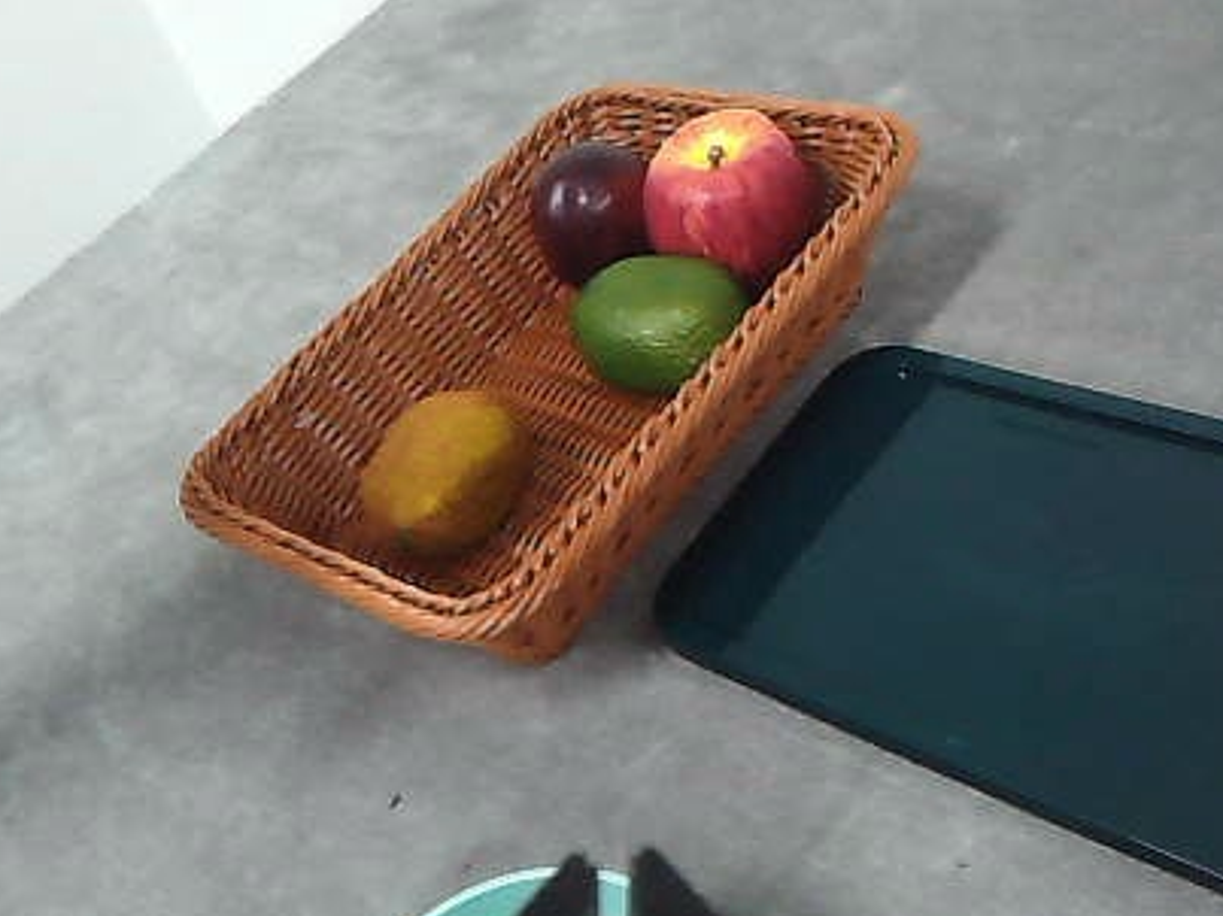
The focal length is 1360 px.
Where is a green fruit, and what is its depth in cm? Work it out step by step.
Location: (660, 323)
Edge pixels: (595, 373), (707, 262)
Size in pixels = √((707 - 595)² + (373 - 262)²) = 158 px
Actual size ≈ 6.2 cm
Depth = focal length × actual size / size in pixels = 1360 × 6.2 / 158 = 53.4 cm
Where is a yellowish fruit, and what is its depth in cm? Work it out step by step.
Location: (447, 465)
Edge pixels: (407, 549), (485, 392)
Size in pixels = √((485 - 407)² + (549 - 392)²) = 175 px
Actual size ≈ 6.8 cm
Depth = focal length × actual size / size in pixels = 1360 × 6.8 / 175 = 52.8 cm
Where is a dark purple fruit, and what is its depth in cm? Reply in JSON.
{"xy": [590, 204], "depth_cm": 57.3}
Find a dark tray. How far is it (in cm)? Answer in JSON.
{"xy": [1127, 641], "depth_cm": 43.0}
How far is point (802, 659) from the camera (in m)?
0.47
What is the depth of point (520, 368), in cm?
60.8
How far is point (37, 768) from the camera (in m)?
0.55
